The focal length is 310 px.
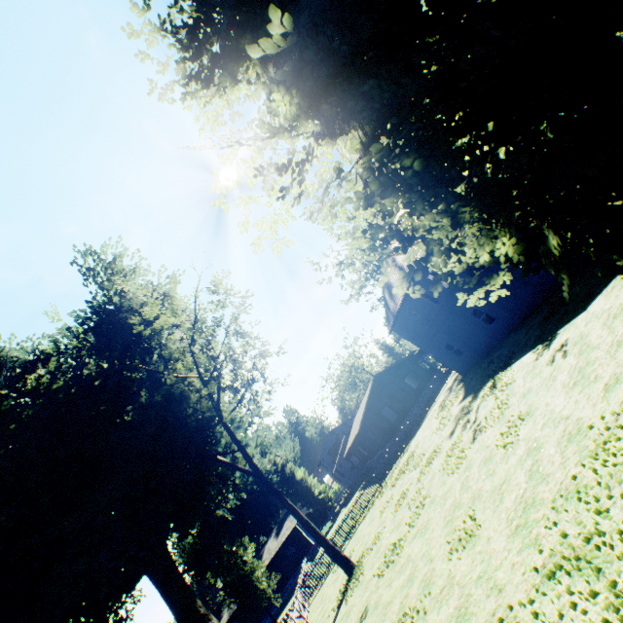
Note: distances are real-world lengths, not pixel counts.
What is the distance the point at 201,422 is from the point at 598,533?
21322 mm

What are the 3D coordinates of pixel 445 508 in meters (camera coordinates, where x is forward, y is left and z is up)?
(10.64, -4.57, -6.73)

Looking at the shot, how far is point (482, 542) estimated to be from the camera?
723cm

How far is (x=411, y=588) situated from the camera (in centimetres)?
911

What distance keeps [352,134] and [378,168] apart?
963 mm

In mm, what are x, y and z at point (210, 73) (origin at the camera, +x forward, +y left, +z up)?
(2852, 922, 2179)

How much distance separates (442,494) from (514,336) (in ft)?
34.1

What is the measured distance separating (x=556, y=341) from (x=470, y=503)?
21.2ft

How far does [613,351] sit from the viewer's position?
730 centimetres

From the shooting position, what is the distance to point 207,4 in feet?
9.38

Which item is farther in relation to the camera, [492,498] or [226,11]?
[492,498]

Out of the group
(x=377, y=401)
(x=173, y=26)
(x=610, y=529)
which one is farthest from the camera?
(x=377, y=401)

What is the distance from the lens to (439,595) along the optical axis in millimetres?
7477

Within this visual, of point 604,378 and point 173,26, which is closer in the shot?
point 173,26

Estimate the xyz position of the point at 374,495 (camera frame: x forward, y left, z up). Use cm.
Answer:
(2702, -545, -1600)

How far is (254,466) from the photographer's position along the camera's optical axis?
19.1m

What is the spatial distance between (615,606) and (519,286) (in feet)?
53.3

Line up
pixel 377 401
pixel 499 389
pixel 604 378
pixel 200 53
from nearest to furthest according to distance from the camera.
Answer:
pixel 200 53 < pixel 604 378 < pixel 499 389 < pixel 377 401

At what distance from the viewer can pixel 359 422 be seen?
3572 centimetres

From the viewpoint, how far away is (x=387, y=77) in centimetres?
209

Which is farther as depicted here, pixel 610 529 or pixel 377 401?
pixel 377 401

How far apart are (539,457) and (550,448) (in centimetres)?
35

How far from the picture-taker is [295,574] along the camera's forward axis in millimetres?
41219
